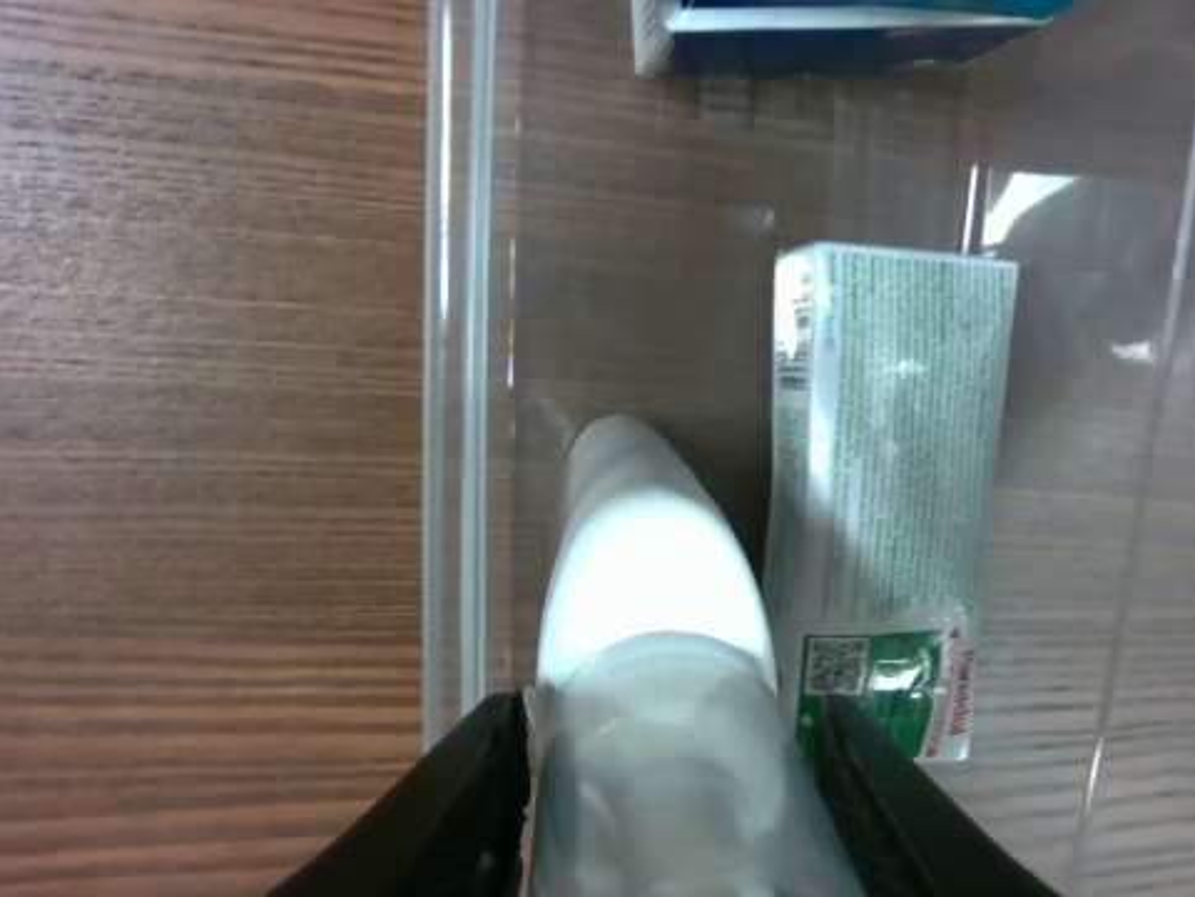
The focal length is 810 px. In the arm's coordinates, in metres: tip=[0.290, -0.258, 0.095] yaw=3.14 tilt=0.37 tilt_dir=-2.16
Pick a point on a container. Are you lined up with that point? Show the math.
Container: pixel (1168, 153)
Going straight down, the gripper lands at: (667, 737)
Offset right in the image ≈ 0.159 m
Offset up in the image ≈ 0.095 m
Image right, in the arm's axes = (cos(yaw), sin(yaw)) = (cos(3.14), sin(3.14)) = (-1.000, 0.002)
Image up, in the arm's axes = (-sin(yaw), cos(yaw)) = (-0.002, -1.000)
Move = offset right × image right + offset up × image up = 0.159 × (-1.000, 0.002) + 0.095 × (-0.002, -1.000) = (-0.159, -0.095) m
Target = tip + move = (0.290, -0.258) + (-0.159, -0.095) = (0.131, -0.353) m
Distance to move = √((-0.159)² + (-0.095)²) = 0.185 m
Lined up (within 0.02 m)? 0.185 ≥ 0.02, so no
